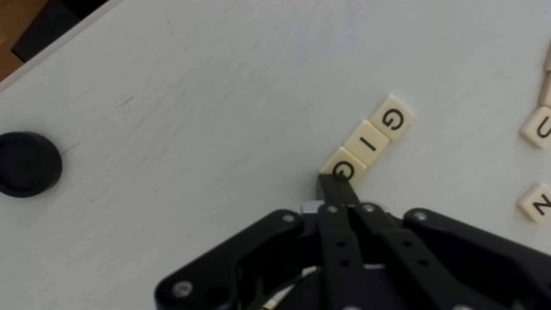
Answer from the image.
If the arm carries something sideways from the tile at 366,143 to the black round lid at 29,154, which direction does it move across the picture, left or right? Format: JSON

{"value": "left"}

A bar sliding in from the left side of the image would reach which one last, the black round lid at 29,154 or the tile at 366,143? Format: JSON

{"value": "the tile"}

